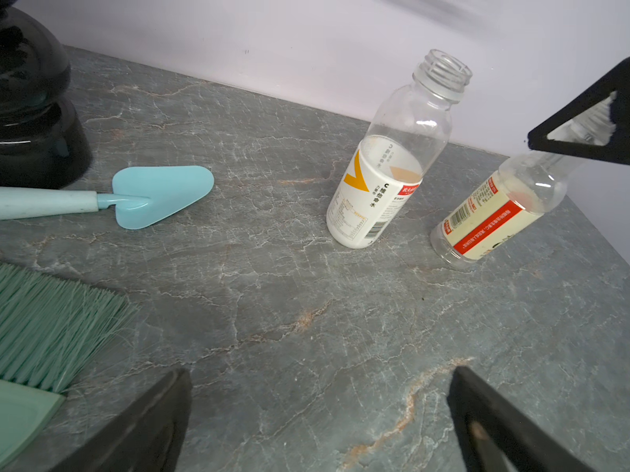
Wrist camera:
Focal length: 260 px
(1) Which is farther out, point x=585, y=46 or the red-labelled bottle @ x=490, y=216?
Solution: Point x=585, y=46
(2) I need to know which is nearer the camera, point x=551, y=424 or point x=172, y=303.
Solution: Point x=172, y=303
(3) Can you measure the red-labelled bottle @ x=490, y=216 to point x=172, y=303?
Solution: ~33.2 centimetres
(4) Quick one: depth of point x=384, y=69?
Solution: ~48.2 centimetres
